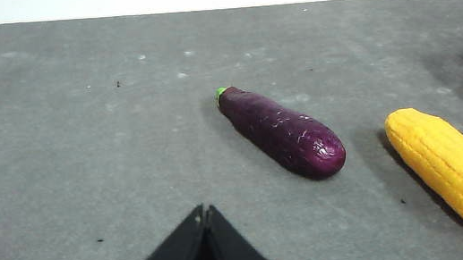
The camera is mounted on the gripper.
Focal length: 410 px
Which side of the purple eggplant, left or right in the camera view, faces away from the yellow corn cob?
left

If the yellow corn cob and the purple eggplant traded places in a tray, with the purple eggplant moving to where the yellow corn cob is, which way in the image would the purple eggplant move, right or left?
right

